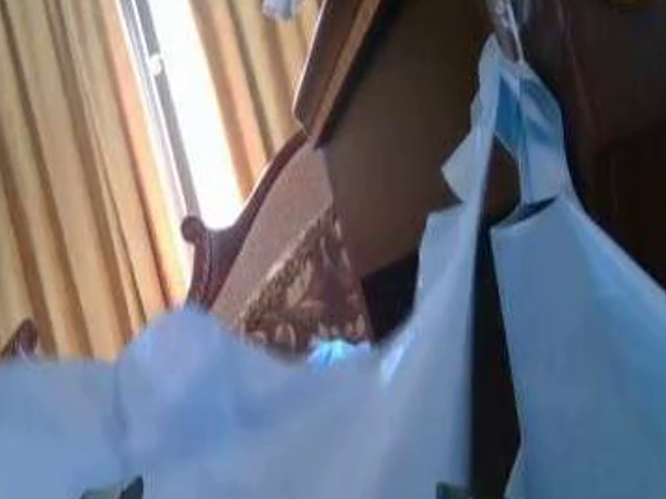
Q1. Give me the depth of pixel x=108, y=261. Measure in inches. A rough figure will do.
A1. approximately 93 inches

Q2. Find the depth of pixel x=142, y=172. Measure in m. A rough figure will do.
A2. approximately 2.40 meters

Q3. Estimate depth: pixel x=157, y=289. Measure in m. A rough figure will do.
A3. approximately 2.38 meters

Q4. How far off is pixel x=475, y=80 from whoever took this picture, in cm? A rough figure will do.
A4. approximately 35 centimeters

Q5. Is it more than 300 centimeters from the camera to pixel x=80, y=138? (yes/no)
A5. no

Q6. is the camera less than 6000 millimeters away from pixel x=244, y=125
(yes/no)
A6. yes

